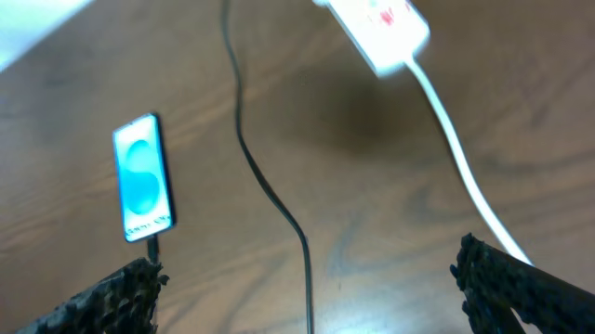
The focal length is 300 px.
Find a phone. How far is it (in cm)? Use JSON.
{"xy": [145, 198], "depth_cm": 37.3}
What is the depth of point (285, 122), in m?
0.343
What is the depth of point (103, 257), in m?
0.383
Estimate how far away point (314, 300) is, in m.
0.291
